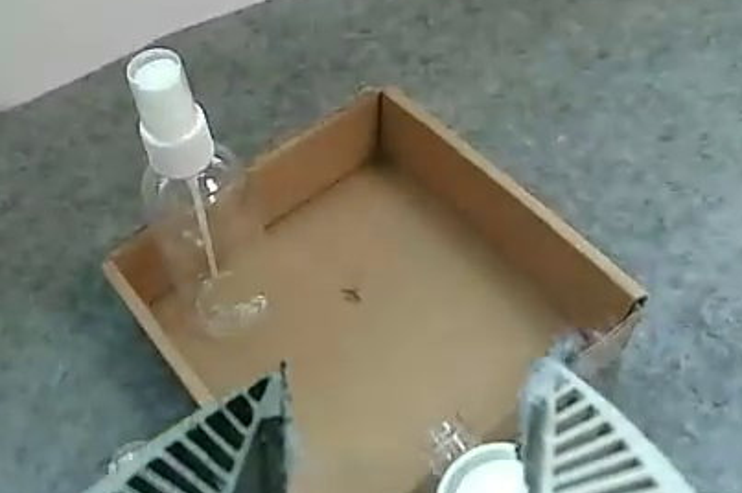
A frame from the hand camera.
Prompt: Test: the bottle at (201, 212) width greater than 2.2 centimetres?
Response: yes

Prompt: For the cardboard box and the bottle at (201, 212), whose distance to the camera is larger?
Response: cardboard box

